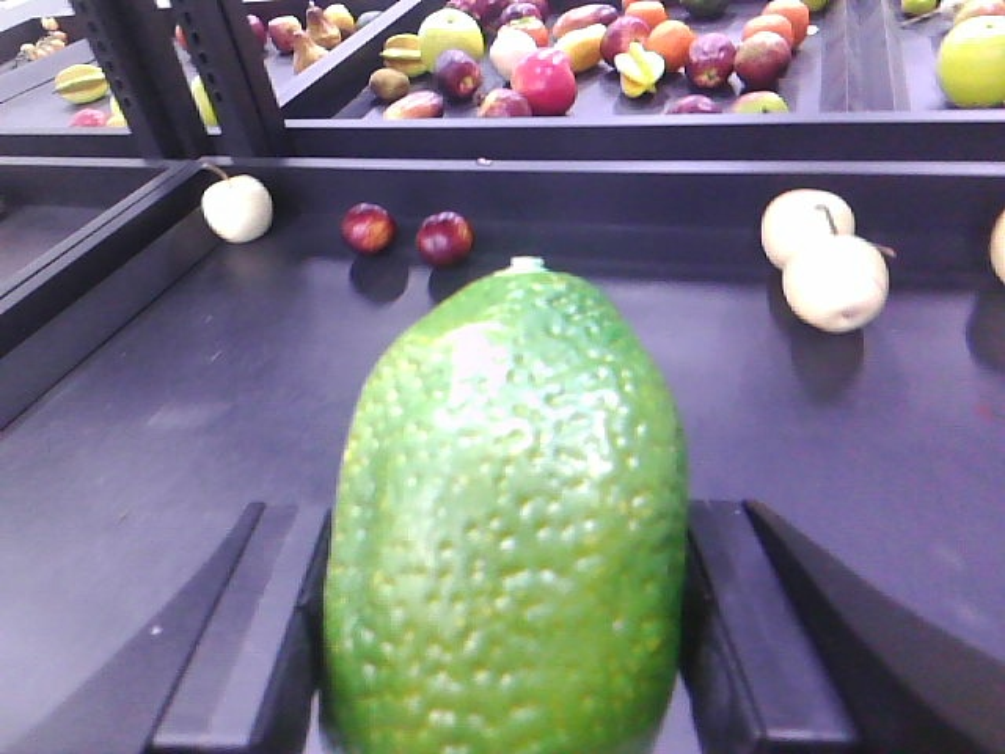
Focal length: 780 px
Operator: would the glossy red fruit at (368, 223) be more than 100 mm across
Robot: Nope.
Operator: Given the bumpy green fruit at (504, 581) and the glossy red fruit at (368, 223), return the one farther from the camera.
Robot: glossy red fruit
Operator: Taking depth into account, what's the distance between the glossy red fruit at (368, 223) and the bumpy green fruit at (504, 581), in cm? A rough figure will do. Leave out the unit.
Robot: 81
